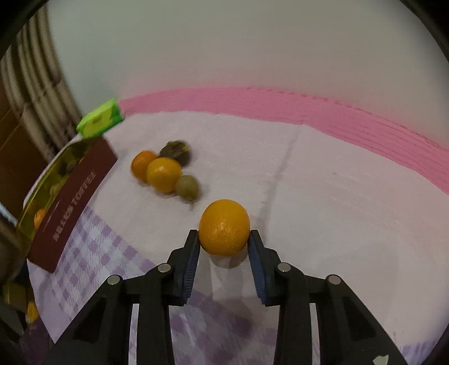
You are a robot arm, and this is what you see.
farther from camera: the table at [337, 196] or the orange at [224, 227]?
table
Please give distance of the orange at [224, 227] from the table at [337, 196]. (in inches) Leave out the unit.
4.8
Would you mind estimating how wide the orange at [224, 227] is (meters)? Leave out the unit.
0.033
